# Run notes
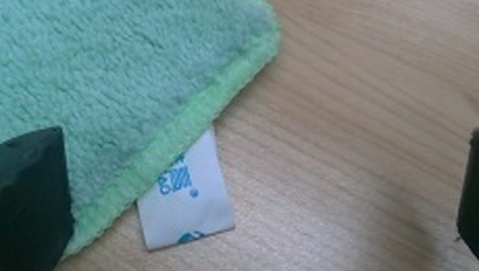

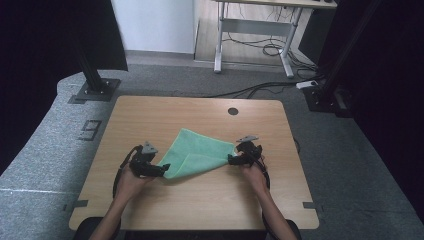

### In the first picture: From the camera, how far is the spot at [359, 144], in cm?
11.4 centimeters.

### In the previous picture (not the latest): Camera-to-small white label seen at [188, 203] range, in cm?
10.4 centimeters.

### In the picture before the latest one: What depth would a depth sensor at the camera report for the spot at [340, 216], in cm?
10.7 centimeters.

